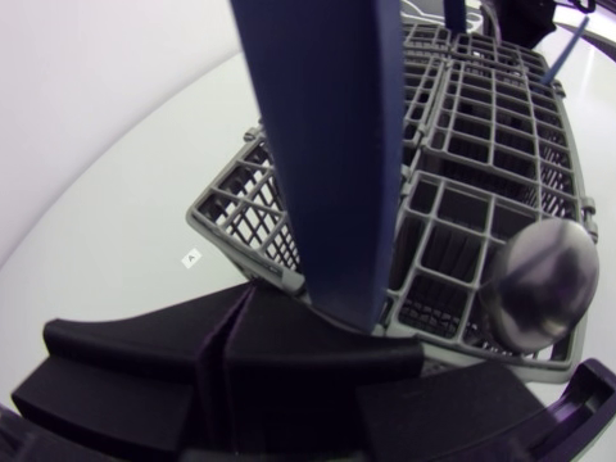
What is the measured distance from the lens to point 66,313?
242 mm

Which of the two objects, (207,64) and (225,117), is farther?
(207,64)

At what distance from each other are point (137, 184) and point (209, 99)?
0.650ft

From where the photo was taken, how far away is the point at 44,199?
381mm

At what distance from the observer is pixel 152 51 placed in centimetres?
42.5

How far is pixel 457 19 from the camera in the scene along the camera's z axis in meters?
0.153

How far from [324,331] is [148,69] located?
1.948ft

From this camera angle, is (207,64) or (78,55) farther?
(207,64)

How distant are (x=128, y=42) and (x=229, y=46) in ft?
0.786

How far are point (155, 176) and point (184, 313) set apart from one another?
0.341 metres

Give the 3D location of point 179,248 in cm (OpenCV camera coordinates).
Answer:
(-12.4, 1.8, 26.3)

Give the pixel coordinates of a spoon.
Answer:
(537, 276)

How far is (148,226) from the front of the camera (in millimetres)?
290

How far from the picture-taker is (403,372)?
0.041 meters

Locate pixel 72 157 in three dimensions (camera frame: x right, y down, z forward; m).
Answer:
(-0.436, -0.132, 0.399)

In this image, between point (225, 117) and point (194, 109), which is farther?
point (194, 109)

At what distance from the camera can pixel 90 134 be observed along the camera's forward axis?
410 mm

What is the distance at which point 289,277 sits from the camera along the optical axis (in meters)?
0.091
